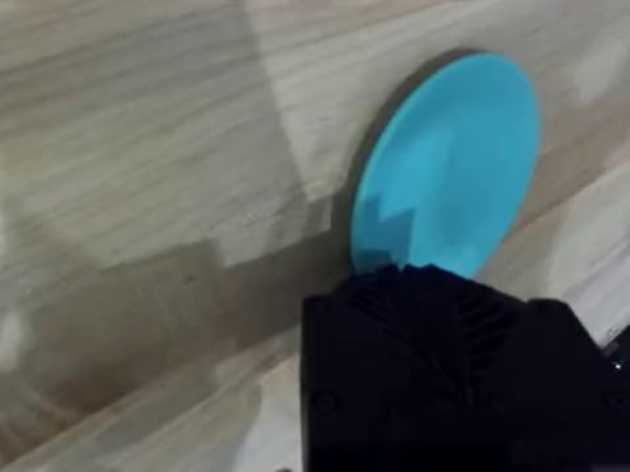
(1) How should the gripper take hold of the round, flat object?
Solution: Grasp it gently by its rim.
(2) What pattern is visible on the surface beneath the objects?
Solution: A streaky wood grain.
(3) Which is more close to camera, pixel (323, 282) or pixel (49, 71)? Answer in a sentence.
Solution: The closer one is pixel (49, 71).
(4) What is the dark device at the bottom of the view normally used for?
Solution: It is a gripper, which is normally used for grasping and holding objects.
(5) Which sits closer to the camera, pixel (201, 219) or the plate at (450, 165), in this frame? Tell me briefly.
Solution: pixel (201, 219)
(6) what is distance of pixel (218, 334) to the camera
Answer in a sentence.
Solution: I'd estimate 17.3 cm.
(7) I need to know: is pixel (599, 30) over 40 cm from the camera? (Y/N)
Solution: N.
